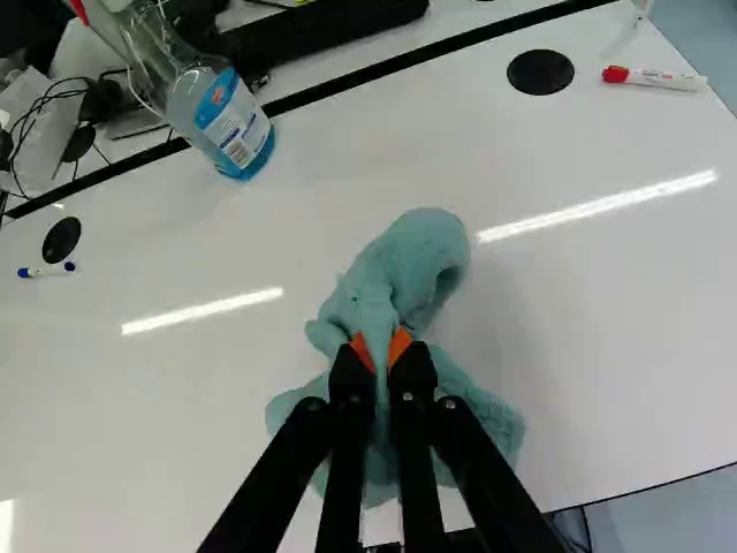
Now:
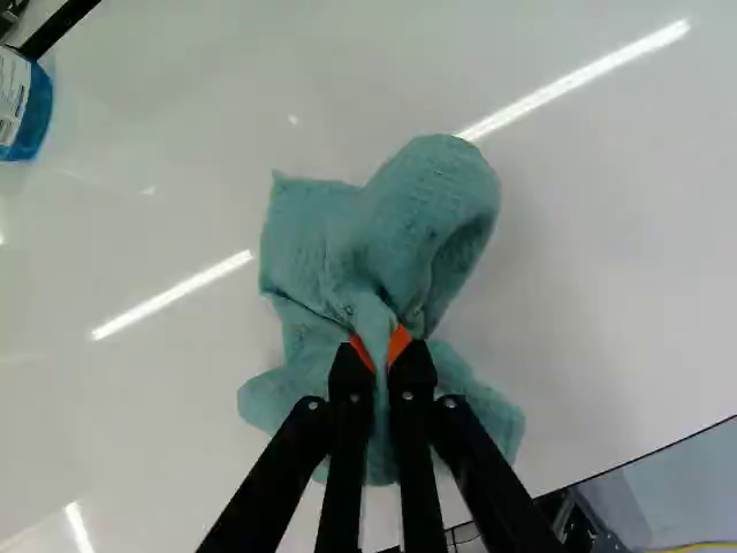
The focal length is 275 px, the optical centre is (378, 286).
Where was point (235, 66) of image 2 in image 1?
[415, 162]
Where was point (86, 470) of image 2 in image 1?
[214, 413]
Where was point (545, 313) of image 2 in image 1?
[613, 356]
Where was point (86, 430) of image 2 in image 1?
[229, 378]
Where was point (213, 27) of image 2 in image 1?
[404, 137]
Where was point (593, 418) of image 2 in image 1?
[646, 440]
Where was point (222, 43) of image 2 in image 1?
[408, 148]
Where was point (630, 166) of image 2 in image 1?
[673, 272]
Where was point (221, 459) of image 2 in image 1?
hidden
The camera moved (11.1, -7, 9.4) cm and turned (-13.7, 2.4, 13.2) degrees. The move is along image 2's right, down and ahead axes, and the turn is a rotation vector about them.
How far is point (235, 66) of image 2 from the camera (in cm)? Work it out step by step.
Match in image 1: (415, 162)
Lens distortion: small
Corrected for the turn = (415, 162) rotated by (13.7, -2.4, -13.2) degrees = (366, 67)
Parallax in x = 366 - 235 = 131 px
Pixels from centre = 366 - 378 = -12 px
Depth = (focal length * move right - pixels from centre * move ahead) / parallax = (275 * 11.1 - (-12) * 9.4) / 131 = (3052.5 - (-112.8)) / 131 = 3165.3 / 131 = 24.2 cm
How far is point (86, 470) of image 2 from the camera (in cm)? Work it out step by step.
Match in image 1: (214, 413)
Lens distortion: too large to triangulate
Estimated depth ~ 26.3 cm
